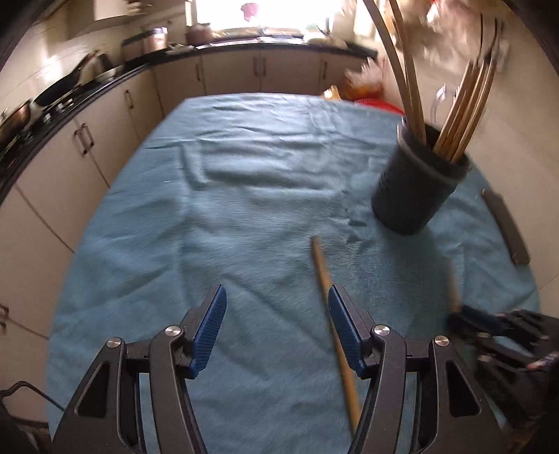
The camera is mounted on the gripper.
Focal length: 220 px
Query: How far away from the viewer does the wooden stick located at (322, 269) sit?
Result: I'd estimate 17.7 centimeters.
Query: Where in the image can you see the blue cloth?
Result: (245, 196)
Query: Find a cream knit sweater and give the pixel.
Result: I can't find the cream knit sweater in this picture.
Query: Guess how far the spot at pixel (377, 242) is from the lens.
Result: The depth is 19.7 centimeters.
